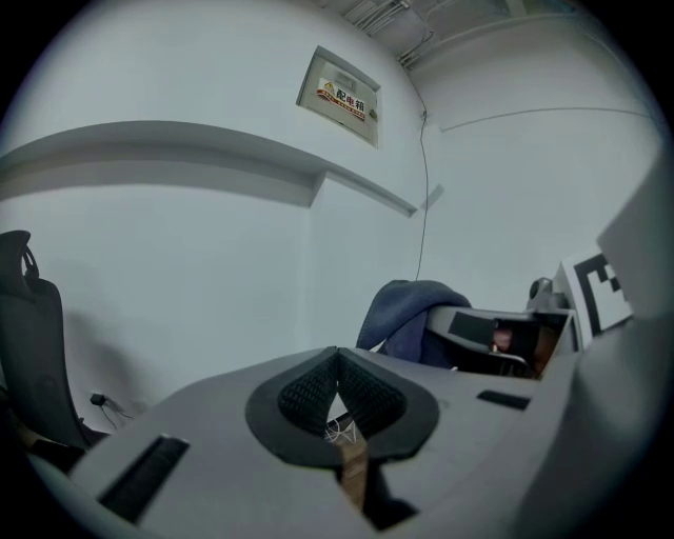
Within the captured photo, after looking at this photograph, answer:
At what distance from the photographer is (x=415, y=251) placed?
104.2 cm

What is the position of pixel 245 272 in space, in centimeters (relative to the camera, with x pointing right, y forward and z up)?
(-36.1, 57.5, -1.2)

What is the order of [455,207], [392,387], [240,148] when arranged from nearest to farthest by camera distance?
[392,387], [240,148], [455,207]

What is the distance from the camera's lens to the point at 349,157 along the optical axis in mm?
592

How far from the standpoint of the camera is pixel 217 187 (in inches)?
18.46

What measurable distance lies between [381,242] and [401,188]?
0.339 meters

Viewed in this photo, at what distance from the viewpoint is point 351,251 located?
2.413 feet

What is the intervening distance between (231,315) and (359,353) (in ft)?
2.123

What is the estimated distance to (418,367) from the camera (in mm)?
72

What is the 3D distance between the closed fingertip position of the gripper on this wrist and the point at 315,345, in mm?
665

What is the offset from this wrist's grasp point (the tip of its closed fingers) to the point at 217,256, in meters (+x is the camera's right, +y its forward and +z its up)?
(-0.453, 0.396, 0.101)

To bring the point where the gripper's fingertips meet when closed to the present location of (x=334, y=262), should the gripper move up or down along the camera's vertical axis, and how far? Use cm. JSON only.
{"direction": "up", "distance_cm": 8.2}

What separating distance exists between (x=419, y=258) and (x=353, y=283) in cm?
57.7

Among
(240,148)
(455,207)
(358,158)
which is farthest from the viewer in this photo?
(455,207)

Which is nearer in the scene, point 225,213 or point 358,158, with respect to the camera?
point 225,213

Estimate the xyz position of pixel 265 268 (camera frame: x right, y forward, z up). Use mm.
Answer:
(-295, 621, 1)

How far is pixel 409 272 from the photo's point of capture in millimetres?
1060

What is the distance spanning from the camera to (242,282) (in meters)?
0.572

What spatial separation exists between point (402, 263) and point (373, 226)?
376 mm

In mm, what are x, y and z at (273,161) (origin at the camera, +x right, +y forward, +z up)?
(-262, 549, 440)

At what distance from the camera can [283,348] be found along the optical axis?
70.0 cm

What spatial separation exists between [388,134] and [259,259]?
3.136 ft

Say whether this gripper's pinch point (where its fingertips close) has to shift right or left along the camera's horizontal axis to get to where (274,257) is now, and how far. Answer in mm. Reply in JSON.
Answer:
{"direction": "left", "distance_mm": 272}

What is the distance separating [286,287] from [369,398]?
25.85 inches

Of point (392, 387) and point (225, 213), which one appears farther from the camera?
point (225, 213)

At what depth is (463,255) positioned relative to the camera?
80.9cm

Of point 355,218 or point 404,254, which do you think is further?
point 404,254
